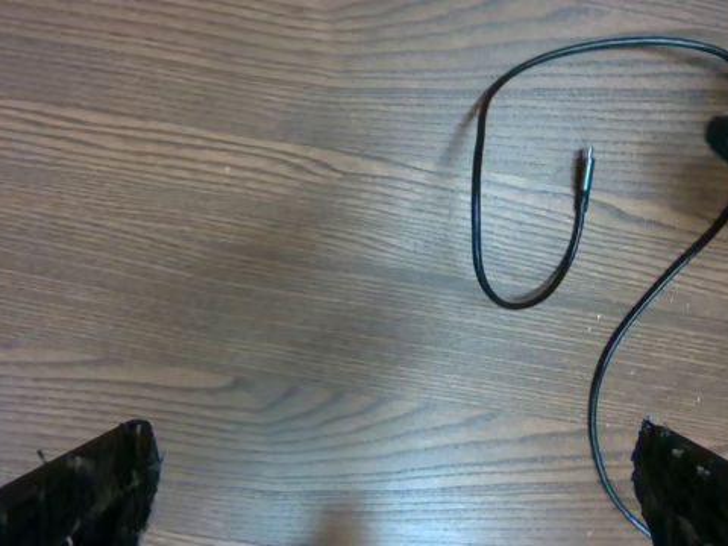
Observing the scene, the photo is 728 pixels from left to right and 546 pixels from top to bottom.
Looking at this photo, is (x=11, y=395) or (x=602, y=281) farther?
(x=11, y=395)

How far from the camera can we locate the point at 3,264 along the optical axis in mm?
347

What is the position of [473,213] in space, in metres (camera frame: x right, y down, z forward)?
(0.075, -0.040, 0.329)

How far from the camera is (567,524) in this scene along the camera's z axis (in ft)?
1.140

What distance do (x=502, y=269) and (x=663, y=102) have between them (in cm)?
15.7

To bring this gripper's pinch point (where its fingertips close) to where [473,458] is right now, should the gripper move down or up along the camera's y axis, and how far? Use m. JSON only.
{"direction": "down", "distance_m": 0.099}

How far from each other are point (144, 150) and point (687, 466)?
13.57 inches

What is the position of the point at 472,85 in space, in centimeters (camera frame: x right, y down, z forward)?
(7.2, -12.4, 32.2)

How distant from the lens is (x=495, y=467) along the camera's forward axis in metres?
0.346

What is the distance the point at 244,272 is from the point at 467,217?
0.155 meters

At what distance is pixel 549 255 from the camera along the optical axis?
33.0 cm

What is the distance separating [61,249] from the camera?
0.344m

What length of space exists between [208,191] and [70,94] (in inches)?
4.24

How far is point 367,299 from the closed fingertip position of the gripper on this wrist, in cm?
24.4

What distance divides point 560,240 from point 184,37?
28.3 cm

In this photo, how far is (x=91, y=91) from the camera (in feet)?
1.094

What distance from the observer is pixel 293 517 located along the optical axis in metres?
0.355

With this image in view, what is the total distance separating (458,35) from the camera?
32.0 cm

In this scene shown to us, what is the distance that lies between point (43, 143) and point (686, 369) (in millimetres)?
466

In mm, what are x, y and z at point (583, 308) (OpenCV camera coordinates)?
(153, 25, 333)

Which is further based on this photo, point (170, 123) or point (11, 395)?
point (11, 395)

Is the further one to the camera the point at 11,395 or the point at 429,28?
the point at 11,395

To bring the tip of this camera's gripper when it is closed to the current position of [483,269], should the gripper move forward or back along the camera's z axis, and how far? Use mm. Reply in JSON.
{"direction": "forward", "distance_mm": 238}

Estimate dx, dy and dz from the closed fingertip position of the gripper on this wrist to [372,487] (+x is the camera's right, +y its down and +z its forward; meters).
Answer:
(0.000, 0.119, 0.256)

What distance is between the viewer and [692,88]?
316 mm
